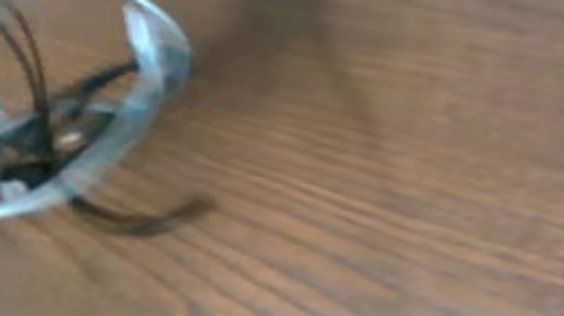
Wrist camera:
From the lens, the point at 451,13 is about 35.3 centimetres away.
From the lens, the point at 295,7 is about 39.6 centimetres away.
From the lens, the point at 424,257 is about 32.5 centimetres away.
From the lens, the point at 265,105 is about 38.7 centimetres away.
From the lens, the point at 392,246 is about 33.3 centimetres away.
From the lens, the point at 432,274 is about 32.1 centimetres away.
